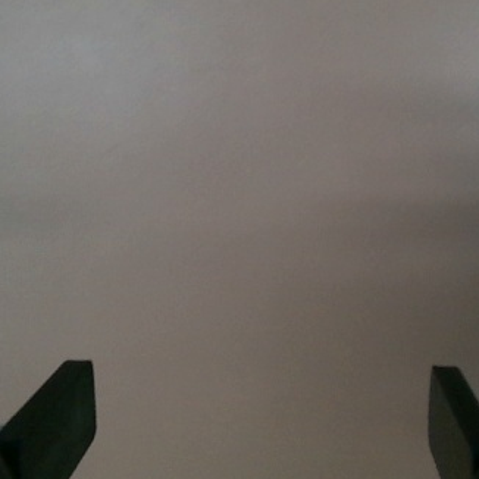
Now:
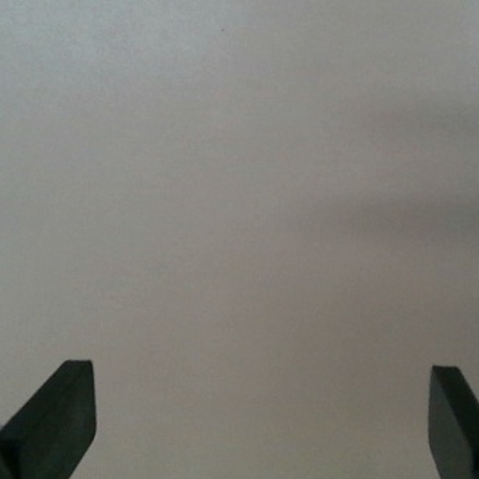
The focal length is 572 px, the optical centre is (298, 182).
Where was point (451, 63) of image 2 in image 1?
[365, 184]
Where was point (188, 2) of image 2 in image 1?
[77, 118]
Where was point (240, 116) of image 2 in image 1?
[136, 239]
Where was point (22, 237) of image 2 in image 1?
out of view
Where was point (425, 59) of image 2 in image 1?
[336, 179]
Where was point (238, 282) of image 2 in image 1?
[138, 412]
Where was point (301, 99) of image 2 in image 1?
[203, 220]
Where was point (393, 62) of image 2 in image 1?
[301, 182]
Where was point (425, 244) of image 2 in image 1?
[341, 373]
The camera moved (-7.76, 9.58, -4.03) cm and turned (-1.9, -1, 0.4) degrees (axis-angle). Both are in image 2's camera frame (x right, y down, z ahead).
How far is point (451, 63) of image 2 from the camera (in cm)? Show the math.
Same point in image 1: (365, 184)
Lens distortion: small
Corrected for the turn = (365, 184) rotated by (1.9, 1, -0.4) degrees = (375, 165)
Shift in y = 165 - 63 = 102 px
Pixels from centre = 165 - 182 = -17 px
Depth = (focal length * move down - pixels from centre * move ahead) / shift = (572 * 9.58 - (-17) * (-4.03)) / 102 = (5479.76 - 68.51) / 102 = 5411.25 / 102 = 53.1 cm
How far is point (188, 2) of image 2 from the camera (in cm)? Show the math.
Same point in image 1: (77, 118)
Lens distortion: small
Corrected for the turn = (77, 118) rotated by (1.9, 1, -0.4) degrees = (87, 101)
Shift in x = 87 - 188 = -101 px
Pixels from centre = 87 - 298 = -211 px
Depth = (focal length * move right - pixels from centre * move ahead) / shift = (572 * (-7.76) - (-211) * (-4.03)) / (-101) = (-4438.72 - 850.33) / (-101) = -5289.05 / (-101) = 52.4 cm
